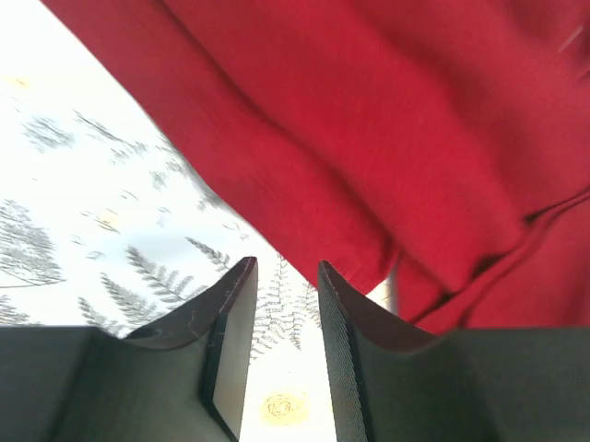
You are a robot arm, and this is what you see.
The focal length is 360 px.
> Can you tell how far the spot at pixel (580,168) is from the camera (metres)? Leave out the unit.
0.195
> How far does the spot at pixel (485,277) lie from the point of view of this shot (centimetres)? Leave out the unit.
20.8
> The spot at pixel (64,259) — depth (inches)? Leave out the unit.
6.8
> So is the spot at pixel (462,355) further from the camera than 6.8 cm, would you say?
No.
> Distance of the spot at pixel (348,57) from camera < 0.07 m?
No.
